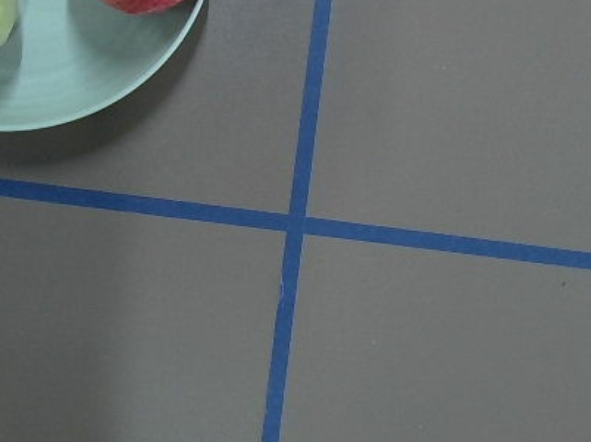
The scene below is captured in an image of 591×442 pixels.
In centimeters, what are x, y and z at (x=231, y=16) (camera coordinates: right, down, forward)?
(-3.8, -12.2, 40.3)

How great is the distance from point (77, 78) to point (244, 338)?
17.9 centimetres

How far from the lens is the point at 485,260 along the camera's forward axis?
427 mm

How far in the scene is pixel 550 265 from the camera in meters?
0.435

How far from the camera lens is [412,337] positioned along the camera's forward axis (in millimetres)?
417

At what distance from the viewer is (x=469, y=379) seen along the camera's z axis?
16.64 inches

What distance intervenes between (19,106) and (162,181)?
0.296ft

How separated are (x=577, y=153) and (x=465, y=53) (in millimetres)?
94

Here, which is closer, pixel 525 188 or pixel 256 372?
pixel 256 372

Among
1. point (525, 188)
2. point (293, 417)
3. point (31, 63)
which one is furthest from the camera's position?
point (525, 188)

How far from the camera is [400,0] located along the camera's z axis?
0.423m

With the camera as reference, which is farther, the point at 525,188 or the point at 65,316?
the point at 525,188

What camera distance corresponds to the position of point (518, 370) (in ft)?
1.406

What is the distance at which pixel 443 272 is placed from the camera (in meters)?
0.422

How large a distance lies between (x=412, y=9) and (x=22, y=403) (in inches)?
12.95

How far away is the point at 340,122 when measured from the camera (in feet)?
1.356

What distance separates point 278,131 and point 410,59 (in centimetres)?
9.3

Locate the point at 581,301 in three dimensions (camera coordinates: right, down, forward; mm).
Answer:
(175, 50, 438)

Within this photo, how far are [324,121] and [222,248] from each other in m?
0.098

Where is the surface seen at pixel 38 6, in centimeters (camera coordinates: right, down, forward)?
(-14.7, -12.4, 37.8)

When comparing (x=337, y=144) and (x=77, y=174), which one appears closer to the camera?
(x=77, y=174)

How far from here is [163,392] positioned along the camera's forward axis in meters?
0.388

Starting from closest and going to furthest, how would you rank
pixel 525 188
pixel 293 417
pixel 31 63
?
1. pixel 31 63
2. pixel 293 417
3. pixel 525 188
